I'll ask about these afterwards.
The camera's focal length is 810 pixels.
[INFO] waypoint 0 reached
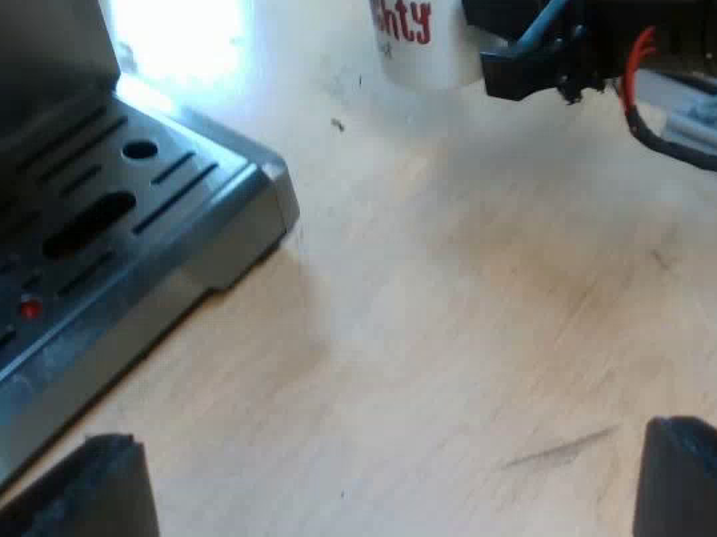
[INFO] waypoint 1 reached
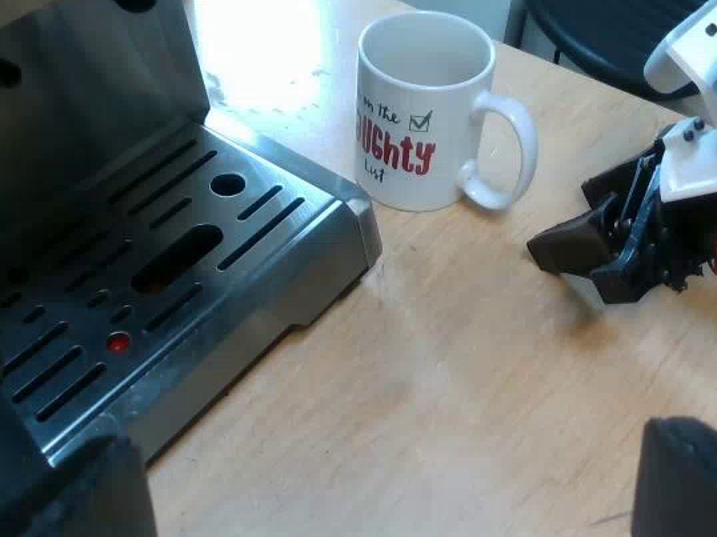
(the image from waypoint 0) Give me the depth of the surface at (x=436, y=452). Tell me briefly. I'd estimate 15.5 in.
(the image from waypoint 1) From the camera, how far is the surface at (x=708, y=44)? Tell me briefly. The surface at (x=708, y=44) sits about 13.3 in away.
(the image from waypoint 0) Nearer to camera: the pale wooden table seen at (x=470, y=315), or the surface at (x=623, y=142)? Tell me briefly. Going with the pale wooden table seen at (x=470, y=315).
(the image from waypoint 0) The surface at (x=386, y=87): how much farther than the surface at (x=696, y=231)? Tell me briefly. Something like 3.1 in.
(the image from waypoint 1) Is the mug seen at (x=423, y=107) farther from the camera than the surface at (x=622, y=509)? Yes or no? Yes.
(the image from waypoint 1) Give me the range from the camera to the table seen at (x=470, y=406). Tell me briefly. It's about 16.3 in away.
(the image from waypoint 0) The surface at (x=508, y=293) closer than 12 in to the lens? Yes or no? No.
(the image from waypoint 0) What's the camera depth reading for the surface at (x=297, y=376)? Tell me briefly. Somewhere near 16.4 in.
